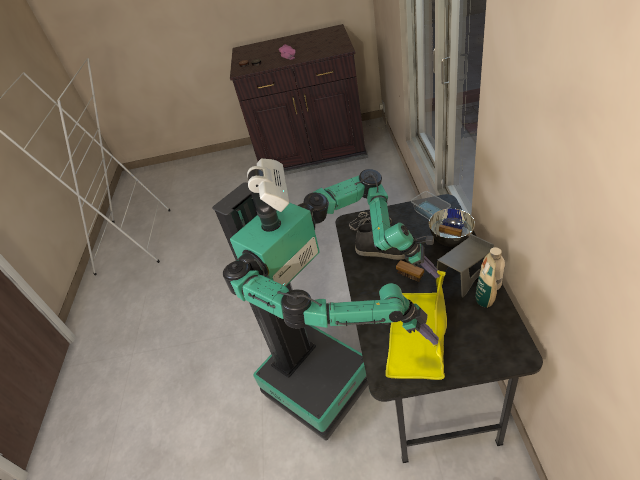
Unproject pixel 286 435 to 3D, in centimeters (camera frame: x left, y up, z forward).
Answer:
(16.5, -96.3, 227.1)

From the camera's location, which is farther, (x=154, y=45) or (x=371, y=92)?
(x=371, y=92)

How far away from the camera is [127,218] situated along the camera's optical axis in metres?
3.841

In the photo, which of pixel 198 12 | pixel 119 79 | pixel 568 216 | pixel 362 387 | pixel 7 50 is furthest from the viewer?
pixel 119 79

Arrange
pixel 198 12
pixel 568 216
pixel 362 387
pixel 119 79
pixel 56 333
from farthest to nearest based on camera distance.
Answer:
pixel 119 79
pixel 198 12
pixel 56 333
pixel 362 387
pixel 568 216

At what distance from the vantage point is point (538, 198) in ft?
4.792

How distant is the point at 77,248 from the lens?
342.0 cm

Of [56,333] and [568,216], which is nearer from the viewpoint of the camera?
[568,216]

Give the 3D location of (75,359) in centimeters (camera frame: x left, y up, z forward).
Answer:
(150.8, -73.7, 284.4)

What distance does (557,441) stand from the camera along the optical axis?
1699 mm

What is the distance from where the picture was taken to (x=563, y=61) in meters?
1.169

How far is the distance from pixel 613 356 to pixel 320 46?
9.712 feet

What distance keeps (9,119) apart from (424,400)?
3.021 m

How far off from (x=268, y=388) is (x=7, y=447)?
133.2 cm

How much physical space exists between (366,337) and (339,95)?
229.6 cm

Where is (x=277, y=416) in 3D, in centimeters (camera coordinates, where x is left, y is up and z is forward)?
(21.7, -90.0, 235.1)

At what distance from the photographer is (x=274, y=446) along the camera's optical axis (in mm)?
2241

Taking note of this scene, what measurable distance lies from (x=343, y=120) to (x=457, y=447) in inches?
98.07

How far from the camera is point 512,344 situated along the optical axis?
162.7 cm

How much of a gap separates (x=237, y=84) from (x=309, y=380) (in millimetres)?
2223

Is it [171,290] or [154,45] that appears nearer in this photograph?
[171,290]

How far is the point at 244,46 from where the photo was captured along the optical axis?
3740 millimetres

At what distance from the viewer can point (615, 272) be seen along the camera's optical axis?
1.126 metres
